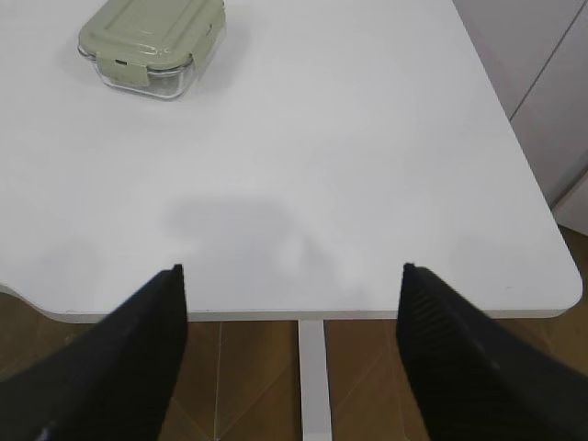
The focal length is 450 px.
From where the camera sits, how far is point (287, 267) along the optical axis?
34.4 cm

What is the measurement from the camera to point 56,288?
1.044 ft

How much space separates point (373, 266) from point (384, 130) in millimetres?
153

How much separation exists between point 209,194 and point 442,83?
0.287 meters

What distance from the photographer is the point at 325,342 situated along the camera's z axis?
1165 mm

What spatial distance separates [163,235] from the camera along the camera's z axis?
0.350 m

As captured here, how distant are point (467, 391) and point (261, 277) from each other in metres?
0.263

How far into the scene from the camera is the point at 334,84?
47.6 centimetres

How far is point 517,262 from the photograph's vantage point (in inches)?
14.46

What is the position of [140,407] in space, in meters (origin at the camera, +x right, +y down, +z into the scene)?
(-0.030, 0.040, 0.088)

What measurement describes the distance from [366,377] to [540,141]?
2.429 ft

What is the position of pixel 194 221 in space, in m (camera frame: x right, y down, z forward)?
(-0.081, 0.014, 0.360)

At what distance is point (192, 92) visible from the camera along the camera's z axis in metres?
0.446

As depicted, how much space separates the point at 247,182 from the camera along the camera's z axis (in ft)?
1.275

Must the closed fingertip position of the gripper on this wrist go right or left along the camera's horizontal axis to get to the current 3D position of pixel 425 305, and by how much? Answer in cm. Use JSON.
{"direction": "right", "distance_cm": 3.0}

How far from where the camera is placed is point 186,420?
104.6cm

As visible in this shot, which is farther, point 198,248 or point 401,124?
point 401,124

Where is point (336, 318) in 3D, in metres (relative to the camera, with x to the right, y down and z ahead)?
(0.030, 0.085, 0.335)

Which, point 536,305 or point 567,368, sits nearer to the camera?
point 567,368

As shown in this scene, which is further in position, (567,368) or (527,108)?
(527,108)

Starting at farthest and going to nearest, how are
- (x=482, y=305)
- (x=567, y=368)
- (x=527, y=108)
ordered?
(x=527, y=108), (x=482, y=305), (x=567, y=368)

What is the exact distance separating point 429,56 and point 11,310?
1149mm

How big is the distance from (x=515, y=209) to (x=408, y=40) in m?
0.245

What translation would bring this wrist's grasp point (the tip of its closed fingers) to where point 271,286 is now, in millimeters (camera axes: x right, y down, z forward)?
(-17, 36, 213)

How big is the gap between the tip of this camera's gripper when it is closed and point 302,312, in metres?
0.213

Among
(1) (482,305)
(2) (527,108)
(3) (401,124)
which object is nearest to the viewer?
(1) (482,305)

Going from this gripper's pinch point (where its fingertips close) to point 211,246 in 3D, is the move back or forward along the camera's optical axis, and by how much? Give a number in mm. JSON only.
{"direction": "forward", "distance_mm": 228}
